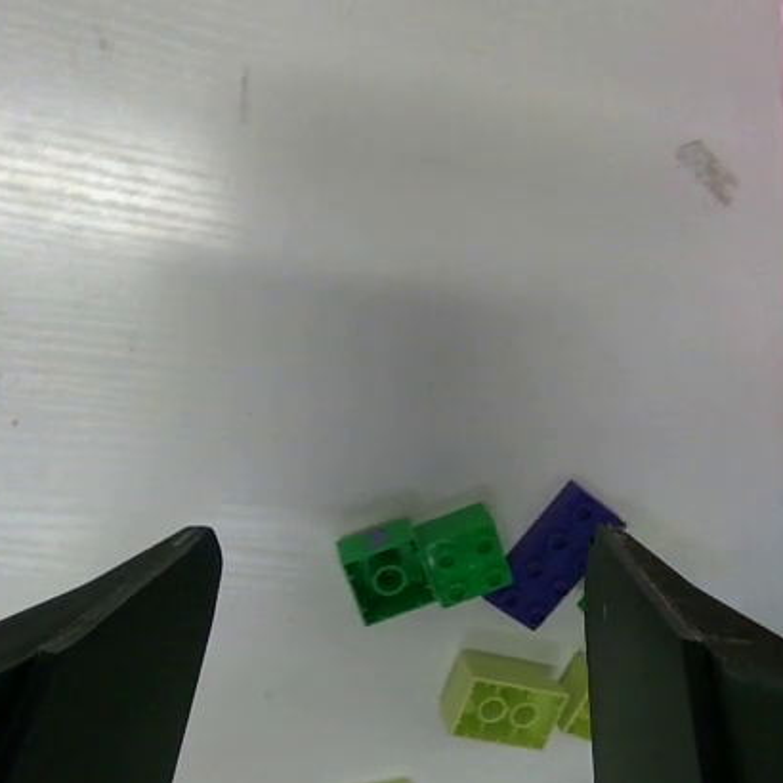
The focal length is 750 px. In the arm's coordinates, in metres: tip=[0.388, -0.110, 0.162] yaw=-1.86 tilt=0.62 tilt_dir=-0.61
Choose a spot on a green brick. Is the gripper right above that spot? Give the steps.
Green brick: at (501, 698)
Where the gripper would land: (309, 396)
Gap right in the picture ≈ 0.078 m
Gap up in the picture ≈ -0.135 m
Picture right, in the arm's axes = (cos(yaw), sin(yaw)) = (cos(-1.86), sin(-1.86)) = (-0.285, -0.958)
Picture up, in the arm's axes = (-sin(yaw), cos(yaw)) = (0.958, -0.285)
Move = gap right × picture right + gap up × picture up = 0.078 × (-0.285, -0.958) + (-0.135) × (0.958, -0.285) = (-0.152, -0.036) m
New position = tip + move = (0.388, -0.110) + (-0.152, -0.036) = (0.236, -0.146) m
Length of the move = √((-0.152)² + (-0.036)²) = 0.156 m
Lined up (within 0.02 m)? 0.156 ≥ 0.02, so no
